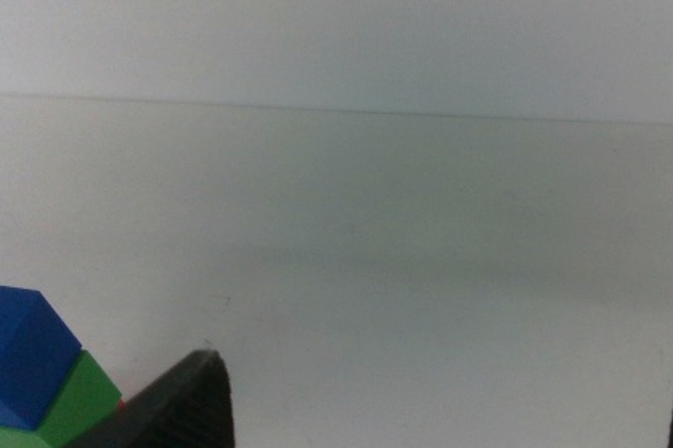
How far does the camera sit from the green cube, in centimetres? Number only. 39.2
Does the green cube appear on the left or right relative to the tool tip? left
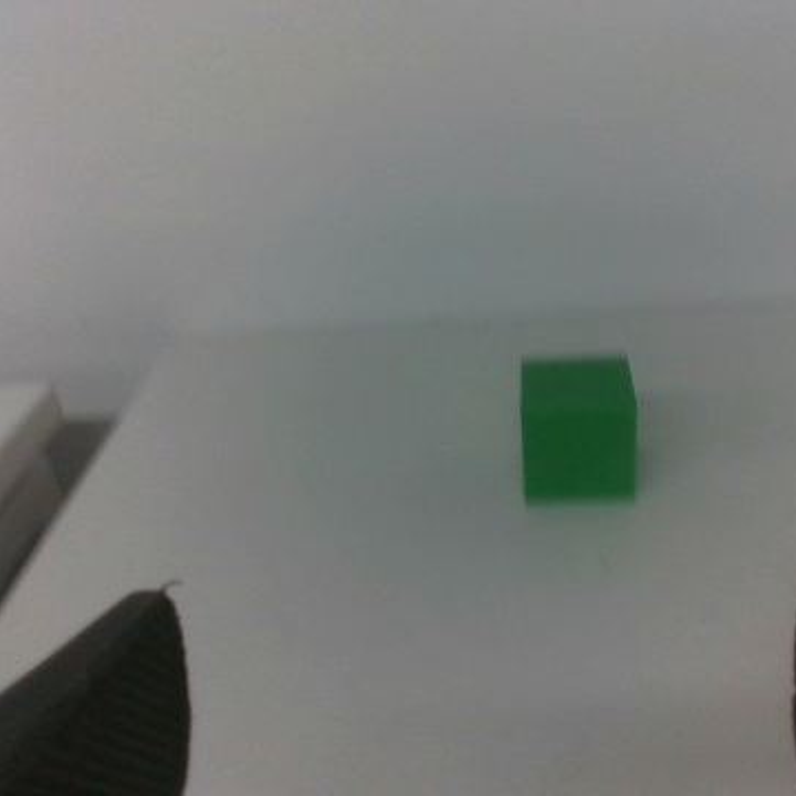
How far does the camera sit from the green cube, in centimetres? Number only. 45.4
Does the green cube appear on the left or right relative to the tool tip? right
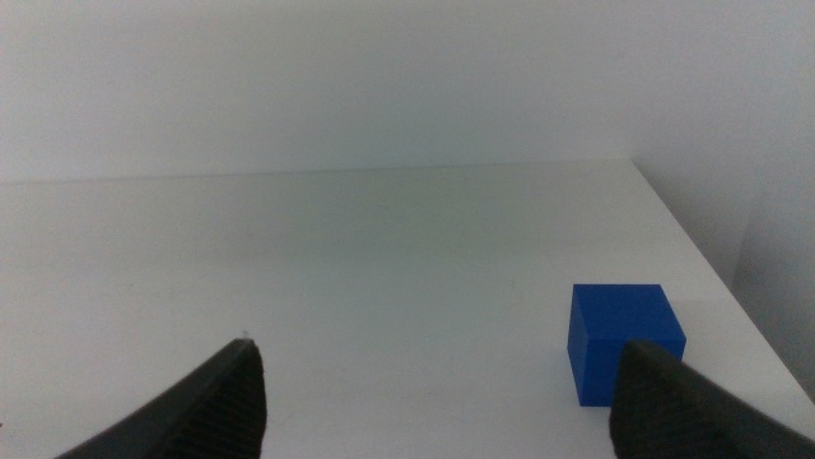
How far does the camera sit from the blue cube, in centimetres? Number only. 32.8
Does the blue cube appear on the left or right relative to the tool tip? right
